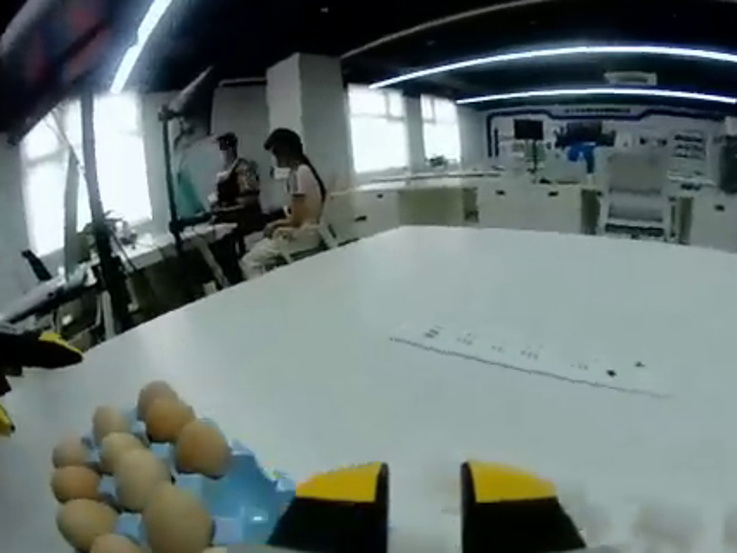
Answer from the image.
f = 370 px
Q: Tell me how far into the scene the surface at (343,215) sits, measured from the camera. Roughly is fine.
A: 3.7 meters.
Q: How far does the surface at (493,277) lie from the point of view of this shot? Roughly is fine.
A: 0.6 meters.
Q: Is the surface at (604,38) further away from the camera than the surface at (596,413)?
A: Yes.
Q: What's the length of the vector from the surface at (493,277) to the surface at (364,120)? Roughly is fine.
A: 5.4 meters.
